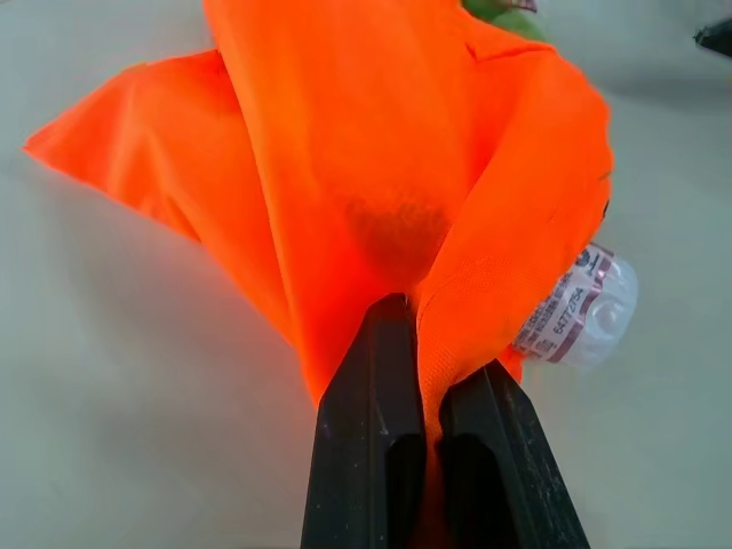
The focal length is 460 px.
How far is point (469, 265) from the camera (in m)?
0.07
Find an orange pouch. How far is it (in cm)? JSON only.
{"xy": [378, 150], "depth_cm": 10.9}
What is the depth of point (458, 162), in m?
0.11
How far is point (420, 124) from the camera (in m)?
0.11
